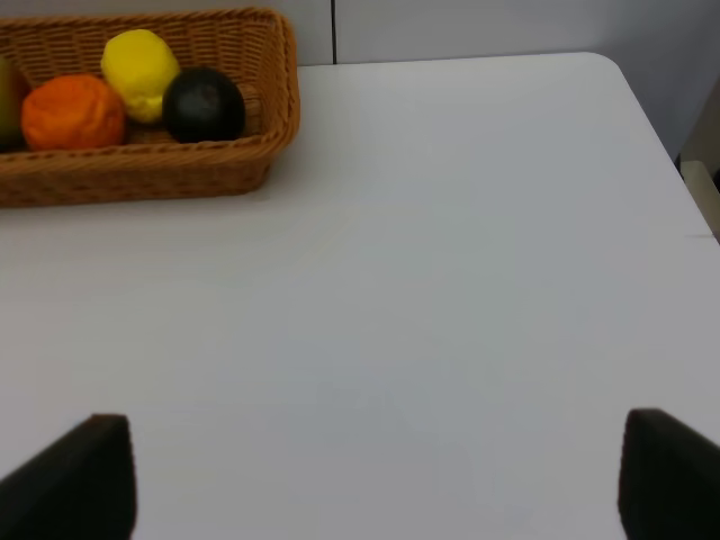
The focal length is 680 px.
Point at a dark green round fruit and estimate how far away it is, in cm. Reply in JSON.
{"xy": [204, 106], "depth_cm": 51.1}
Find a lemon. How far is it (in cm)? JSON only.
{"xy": [141, 66], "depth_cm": 53.0}
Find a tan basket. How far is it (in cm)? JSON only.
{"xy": [249, 44], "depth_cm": 60.1}
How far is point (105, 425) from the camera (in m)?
0.109
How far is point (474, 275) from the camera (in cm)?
47.6
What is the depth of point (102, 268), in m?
0.483
